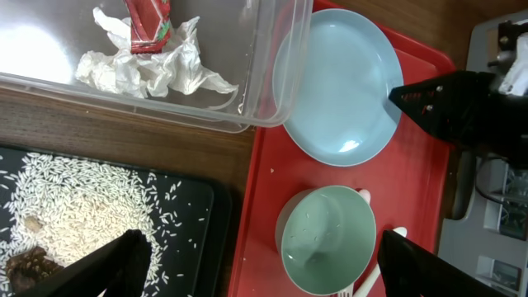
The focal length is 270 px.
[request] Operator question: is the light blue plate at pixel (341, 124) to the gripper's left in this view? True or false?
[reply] false
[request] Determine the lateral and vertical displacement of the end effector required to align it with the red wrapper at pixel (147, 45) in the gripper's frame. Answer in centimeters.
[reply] left 9.1 cm; up 5.4 cm
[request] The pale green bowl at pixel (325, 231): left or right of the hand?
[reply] right
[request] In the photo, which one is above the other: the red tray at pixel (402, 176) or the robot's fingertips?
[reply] the red tray at pixel (402, 176)
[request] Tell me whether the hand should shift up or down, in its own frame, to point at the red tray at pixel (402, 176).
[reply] down
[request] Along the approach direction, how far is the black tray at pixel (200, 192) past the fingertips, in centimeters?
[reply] ~16.0 cm
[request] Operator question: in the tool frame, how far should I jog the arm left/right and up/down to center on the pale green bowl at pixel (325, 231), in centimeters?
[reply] right 7.6 cm; down 16.6 cm
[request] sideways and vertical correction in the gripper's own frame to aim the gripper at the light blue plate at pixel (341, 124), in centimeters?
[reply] right 9.7 cm; down 4.8 cm
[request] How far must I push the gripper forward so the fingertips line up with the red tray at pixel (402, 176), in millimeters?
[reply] ~254 mm
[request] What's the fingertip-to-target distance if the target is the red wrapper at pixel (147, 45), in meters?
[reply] ~0.183 m
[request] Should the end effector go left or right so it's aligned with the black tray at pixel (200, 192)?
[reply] left
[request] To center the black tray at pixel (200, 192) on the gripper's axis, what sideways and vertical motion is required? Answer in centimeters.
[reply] left 6.6 cm; down 9.1 cm
